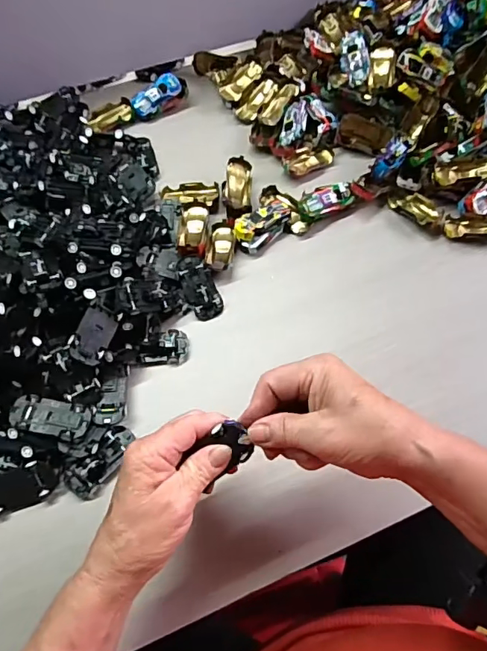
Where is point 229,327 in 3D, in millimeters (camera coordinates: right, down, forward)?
(-12, 3, 480)

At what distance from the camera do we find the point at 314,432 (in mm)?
297

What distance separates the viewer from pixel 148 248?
50.3 centimetres

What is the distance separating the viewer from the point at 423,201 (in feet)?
1.71

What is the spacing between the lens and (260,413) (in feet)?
1.07

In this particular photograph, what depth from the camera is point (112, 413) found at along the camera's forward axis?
0.43m

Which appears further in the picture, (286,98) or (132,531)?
(286,98)

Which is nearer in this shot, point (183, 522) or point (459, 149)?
point (183, 522)

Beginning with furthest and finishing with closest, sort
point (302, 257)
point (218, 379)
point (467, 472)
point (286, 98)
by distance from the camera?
point (286, 98) → point (302, 257) → point (218, 379) → point (467, 472)

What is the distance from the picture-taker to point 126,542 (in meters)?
0.30

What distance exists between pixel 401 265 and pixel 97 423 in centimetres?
33.1

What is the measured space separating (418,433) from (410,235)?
28.7 cm

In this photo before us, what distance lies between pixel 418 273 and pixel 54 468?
388 mm

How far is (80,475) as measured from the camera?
41.2 centimetres

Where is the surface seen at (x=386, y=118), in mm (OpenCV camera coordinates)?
(170, -241, 578)

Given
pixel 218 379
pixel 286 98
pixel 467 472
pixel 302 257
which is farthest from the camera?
pixel 286 98

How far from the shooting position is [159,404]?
448 millimetres

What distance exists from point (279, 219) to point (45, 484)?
33.0cm

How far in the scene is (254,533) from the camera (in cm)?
38.6

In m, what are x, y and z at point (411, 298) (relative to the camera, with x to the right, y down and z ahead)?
(0.170, -0.026, 0.480)

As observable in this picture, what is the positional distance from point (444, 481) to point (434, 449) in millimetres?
21

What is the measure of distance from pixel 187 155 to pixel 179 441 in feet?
1.21

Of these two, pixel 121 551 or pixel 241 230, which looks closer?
pixel 121 551
